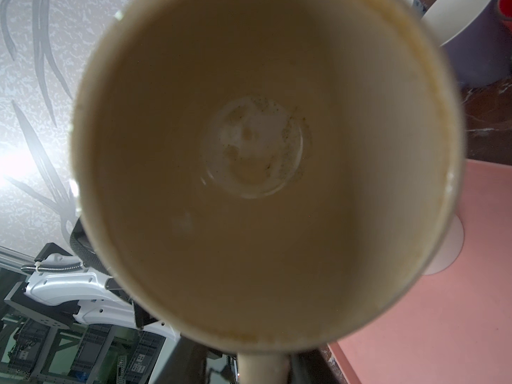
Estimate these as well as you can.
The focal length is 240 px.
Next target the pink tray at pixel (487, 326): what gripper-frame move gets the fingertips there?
Right: 205 millimetres / down: 103 millimetres / forward: 67 millimetres.
